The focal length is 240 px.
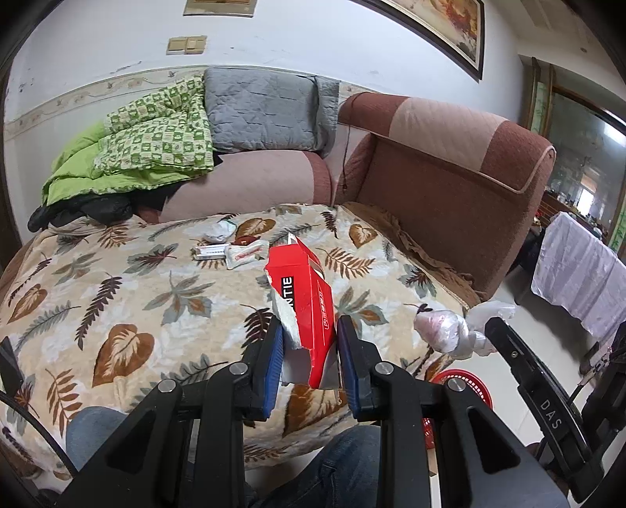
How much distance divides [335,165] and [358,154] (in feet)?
0.387

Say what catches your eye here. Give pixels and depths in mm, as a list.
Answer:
- torn red cardboard box [305, 296]: 117 mm
- leaf-patterned fleece blanket [117, 296]: 402 mm

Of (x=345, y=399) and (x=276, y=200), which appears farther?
(x=276, y=200)

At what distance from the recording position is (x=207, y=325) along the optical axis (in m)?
0.413

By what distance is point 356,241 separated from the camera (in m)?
0.761

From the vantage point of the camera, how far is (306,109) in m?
0.904

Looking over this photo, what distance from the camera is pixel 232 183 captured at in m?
0.813

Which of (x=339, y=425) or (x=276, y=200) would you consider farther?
(x=276, y=200)

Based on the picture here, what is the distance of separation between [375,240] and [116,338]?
771 mm

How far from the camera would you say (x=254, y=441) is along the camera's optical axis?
0.297m

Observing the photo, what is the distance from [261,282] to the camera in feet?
1.804

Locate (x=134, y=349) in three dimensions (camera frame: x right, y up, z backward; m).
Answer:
(-0.310, -0.157, -0.315)

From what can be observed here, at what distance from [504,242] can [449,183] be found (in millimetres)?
275

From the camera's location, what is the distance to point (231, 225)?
2.247ft

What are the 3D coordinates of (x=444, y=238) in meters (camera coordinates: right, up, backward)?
(0.443, 0.073, -0.715)

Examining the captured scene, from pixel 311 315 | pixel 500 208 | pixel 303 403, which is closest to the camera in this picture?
pixel 311 315

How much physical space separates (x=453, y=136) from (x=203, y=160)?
0.810 meters

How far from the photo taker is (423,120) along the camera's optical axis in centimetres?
67.5
